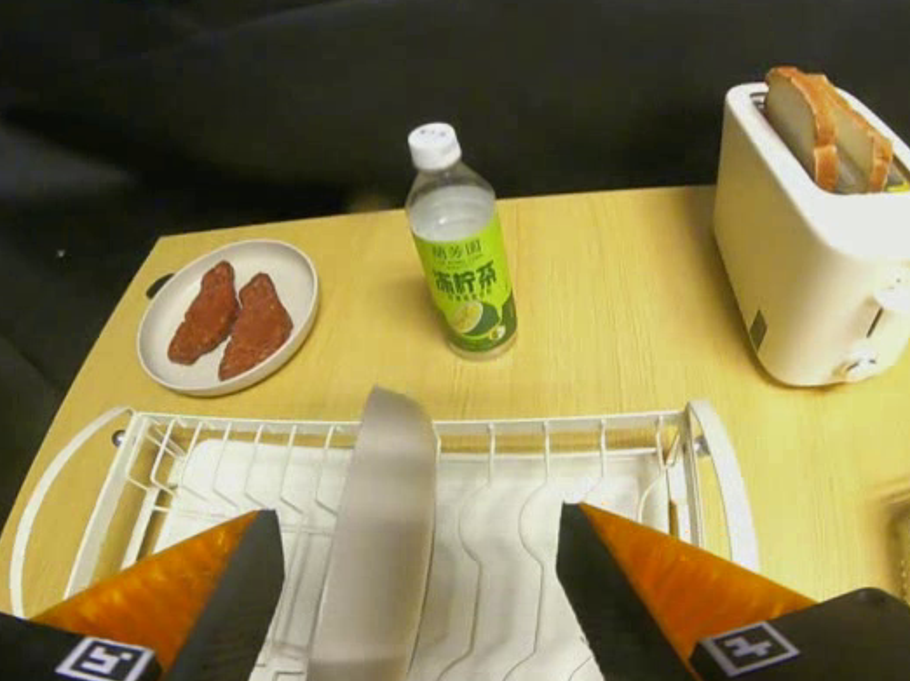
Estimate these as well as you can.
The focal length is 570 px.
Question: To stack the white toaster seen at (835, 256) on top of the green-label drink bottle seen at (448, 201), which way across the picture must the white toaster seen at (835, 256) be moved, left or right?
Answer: left

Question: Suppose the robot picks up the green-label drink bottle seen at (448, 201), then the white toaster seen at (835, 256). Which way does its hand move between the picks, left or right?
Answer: right

